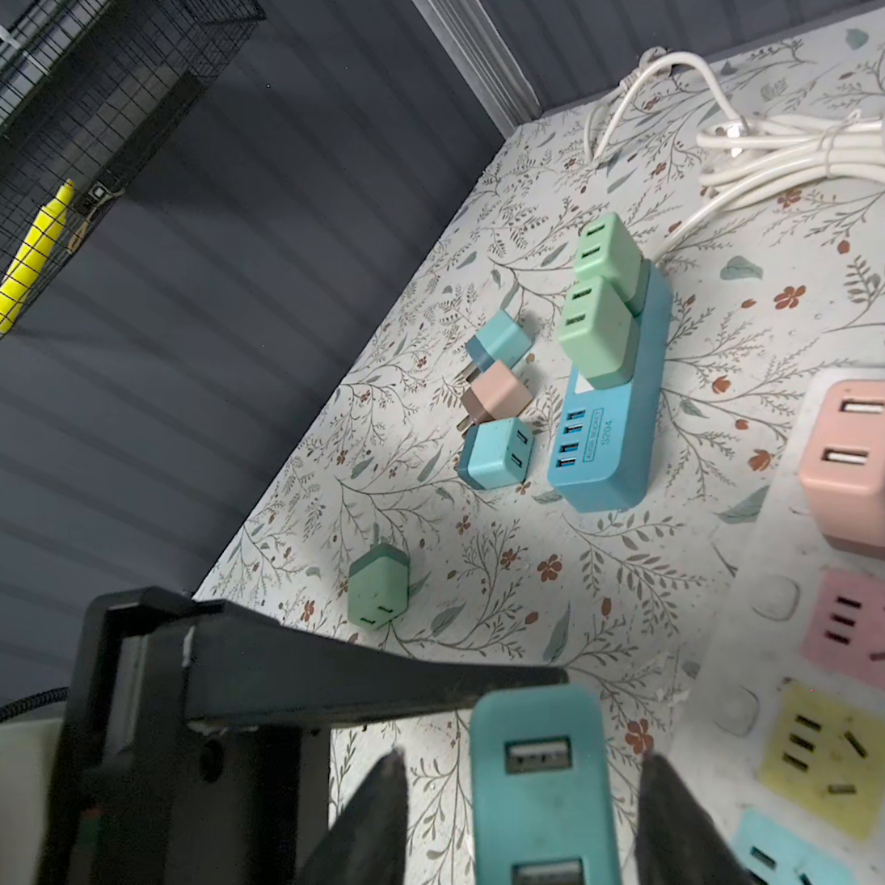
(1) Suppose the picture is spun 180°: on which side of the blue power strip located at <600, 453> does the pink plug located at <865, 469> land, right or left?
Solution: left
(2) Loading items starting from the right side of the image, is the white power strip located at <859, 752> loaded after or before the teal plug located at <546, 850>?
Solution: before
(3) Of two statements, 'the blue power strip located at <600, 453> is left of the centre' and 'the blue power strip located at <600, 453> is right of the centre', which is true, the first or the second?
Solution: the second
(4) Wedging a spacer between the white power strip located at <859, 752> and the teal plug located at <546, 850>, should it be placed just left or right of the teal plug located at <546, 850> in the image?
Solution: right
